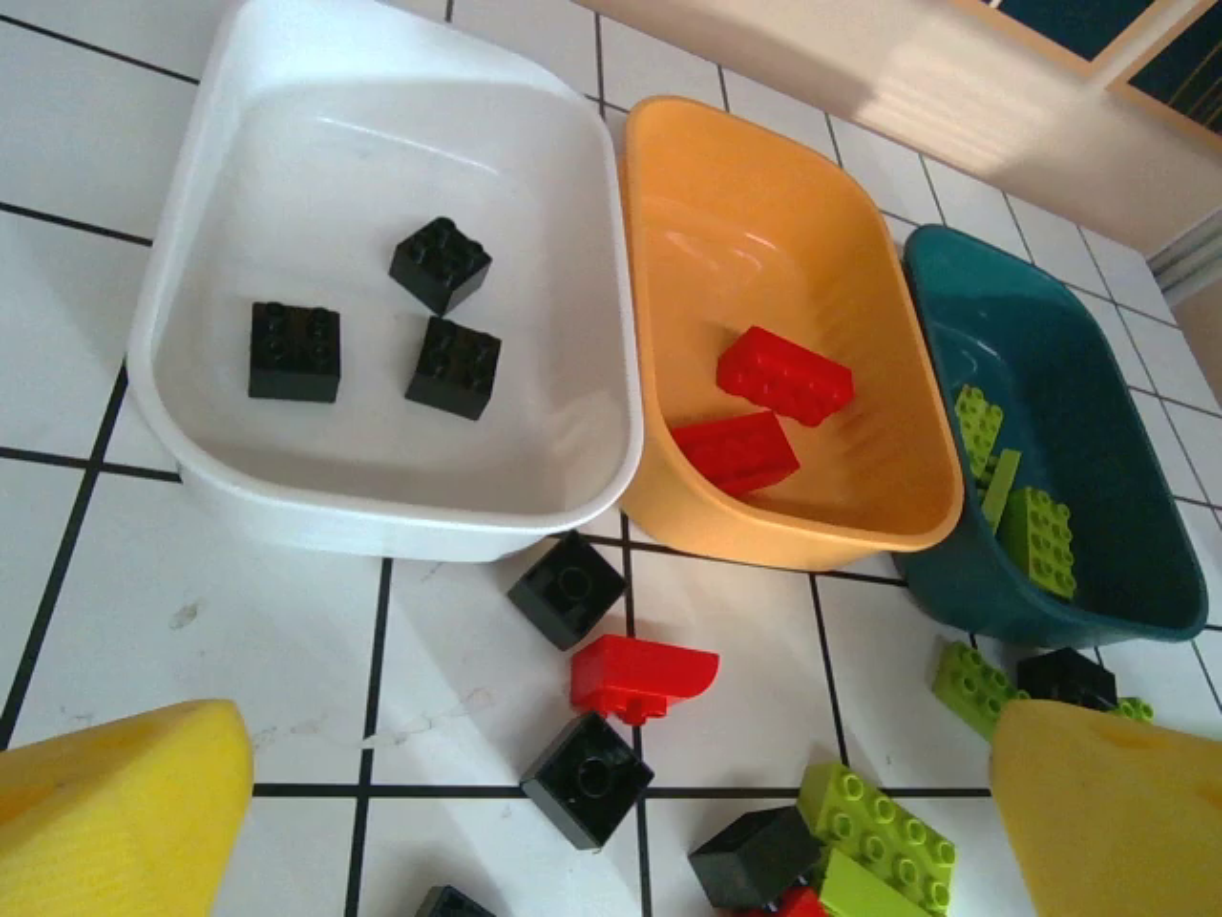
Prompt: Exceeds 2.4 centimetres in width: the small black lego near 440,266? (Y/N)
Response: Y

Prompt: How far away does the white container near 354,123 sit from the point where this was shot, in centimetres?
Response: Somewhere near 36.1 centimetres.

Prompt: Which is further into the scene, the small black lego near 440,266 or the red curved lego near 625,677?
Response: It's the small black lego.

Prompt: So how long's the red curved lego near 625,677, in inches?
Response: It's about 1.8 inches long.

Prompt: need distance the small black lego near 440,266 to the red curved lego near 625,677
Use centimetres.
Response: I'd say 18.7 centimetres.

